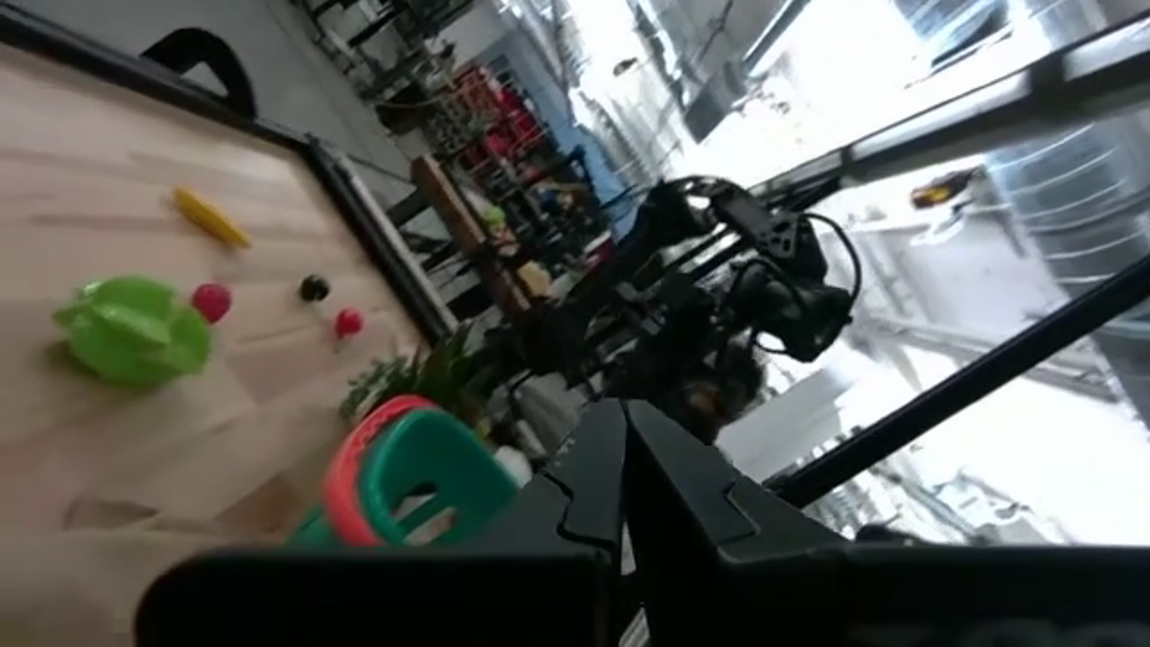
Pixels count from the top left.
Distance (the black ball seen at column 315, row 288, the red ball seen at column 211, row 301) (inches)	6.0
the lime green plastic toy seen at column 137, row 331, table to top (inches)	1.8
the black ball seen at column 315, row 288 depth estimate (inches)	20.8
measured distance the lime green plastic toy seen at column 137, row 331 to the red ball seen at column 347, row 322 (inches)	11.1
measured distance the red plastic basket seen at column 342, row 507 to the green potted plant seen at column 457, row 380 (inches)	7.7
